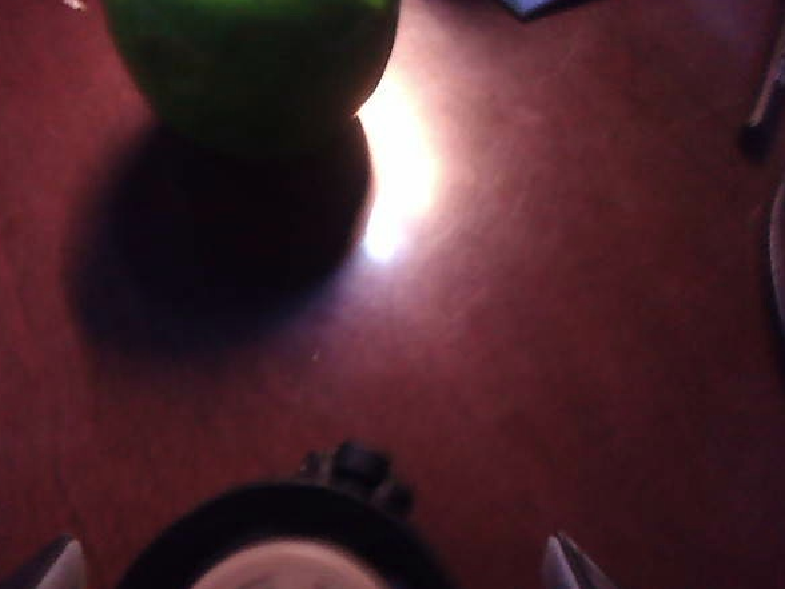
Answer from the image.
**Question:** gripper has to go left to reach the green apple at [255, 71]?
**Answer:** Yes

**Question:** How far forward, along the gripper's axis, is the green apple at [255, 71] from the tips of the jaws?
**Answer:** 3.4in

